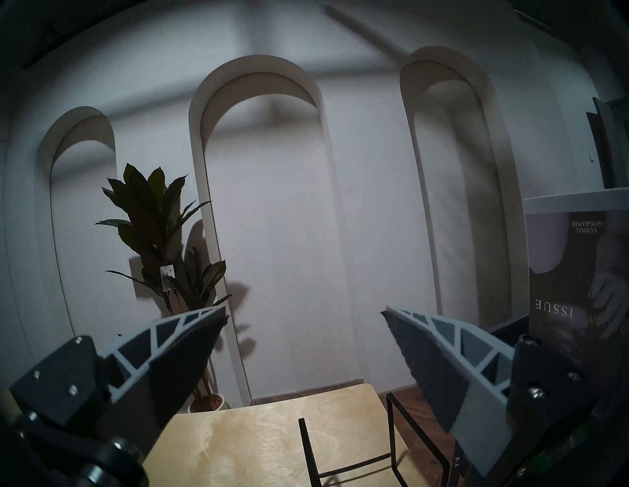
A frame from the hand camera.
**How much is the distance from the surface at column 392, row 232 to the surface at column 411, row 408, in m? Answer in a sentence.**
I get 1.02 m.

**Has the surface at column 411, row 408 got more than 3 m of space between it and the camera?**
nope

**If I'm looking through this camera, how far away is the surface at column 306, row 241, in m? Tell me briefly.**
Roughly 1.55 m.

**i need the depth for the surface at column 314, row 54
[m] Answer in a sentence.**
The camera is 1.34 m from the surface at column 314, row 54.

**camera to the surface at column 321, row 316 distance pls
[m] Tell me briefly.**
Approximately 1.58 m.

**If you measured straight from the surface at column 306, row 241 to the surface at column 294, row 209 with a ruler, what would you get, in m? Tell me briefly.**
Around 0.22 m.

